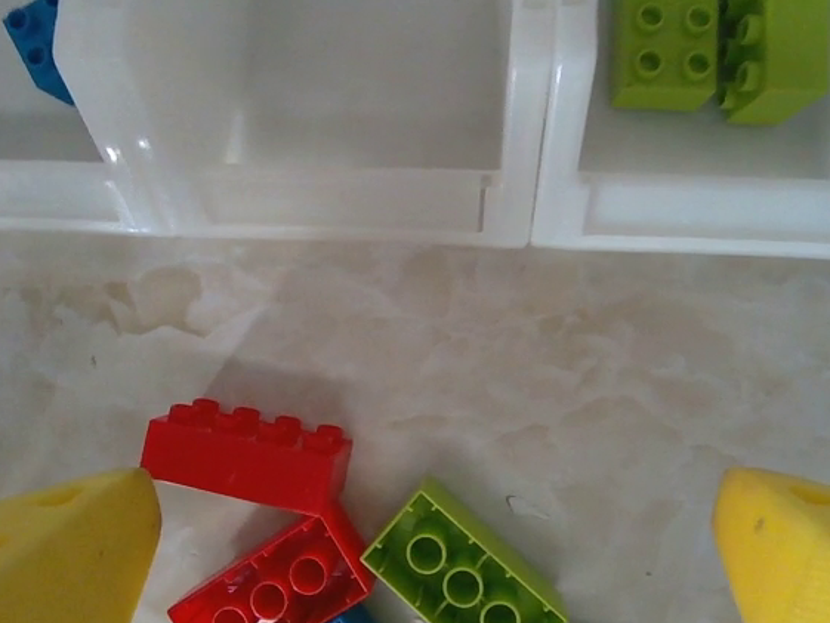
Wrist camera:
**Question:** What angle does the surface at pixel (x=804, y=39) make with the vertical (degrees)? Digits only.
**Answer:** 89

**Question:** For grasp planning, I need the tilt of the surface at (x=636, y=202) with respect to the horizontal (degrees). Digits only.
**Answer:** 44

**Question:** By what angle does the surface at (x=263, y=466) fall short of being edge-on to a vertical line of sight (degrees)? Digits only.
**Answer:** 83

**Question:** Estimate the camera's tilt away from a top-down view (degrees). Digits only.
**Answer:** 6

